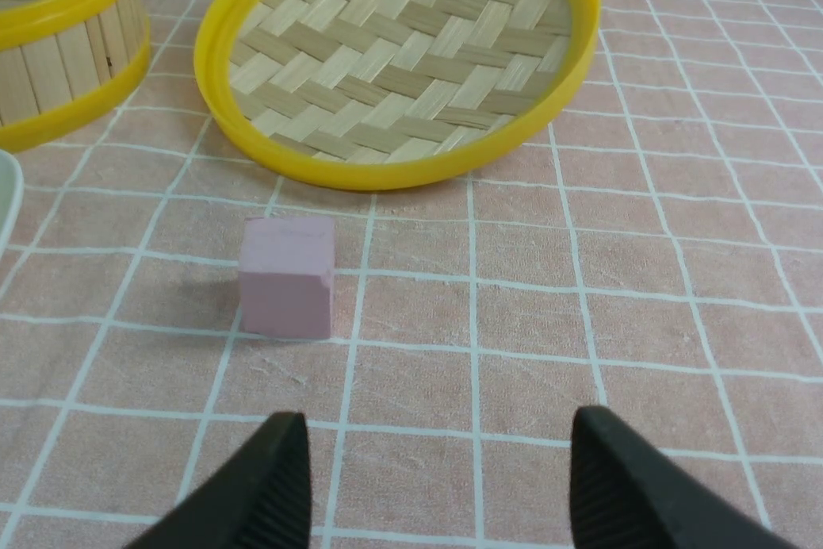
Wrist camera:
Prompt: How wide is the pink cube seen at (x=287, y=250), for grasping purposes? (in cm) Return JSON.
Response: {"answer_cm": 3.5}

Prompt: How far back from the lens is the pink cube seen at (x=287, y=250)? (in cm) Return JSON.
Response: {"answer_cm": 27.2}

